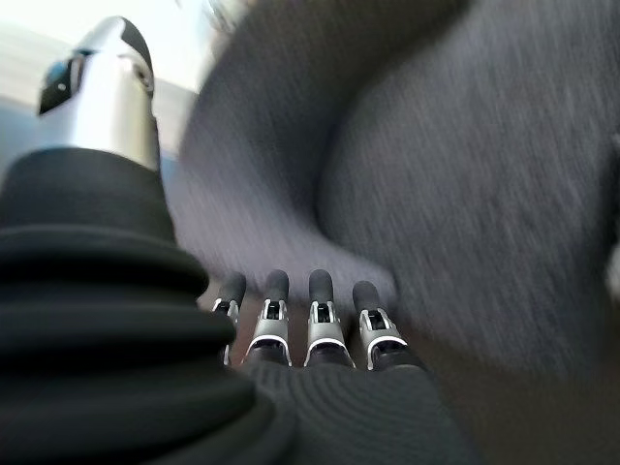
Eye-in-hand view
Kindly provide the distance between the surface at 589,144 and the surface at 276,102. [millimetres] 635 mm
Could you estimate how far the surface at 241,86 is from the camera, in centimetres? 80 cm
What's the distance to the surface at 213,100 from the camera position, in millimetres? 816 mm
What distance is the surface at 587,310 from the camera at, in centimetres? 31 cm
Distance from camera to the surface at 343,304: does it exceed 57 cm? nope
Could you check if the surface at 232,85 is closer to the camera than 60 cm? nope
